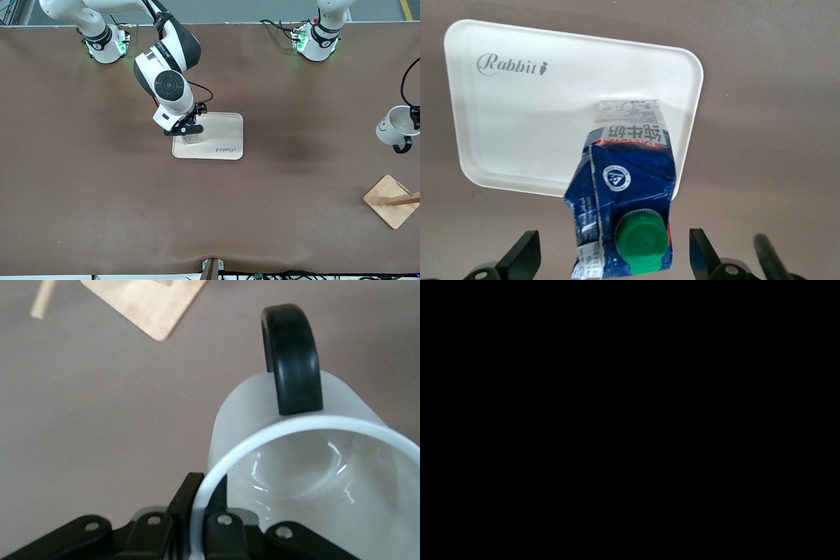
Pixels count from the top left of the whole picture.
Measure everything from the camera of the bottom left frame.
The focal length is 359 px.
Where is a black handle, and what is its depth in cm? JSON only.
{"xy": [291, 357], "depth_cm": 12.4}
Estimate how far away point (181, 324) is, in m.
0.536
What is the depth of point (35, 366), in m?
0.586
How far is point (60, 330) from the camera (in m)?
0.568
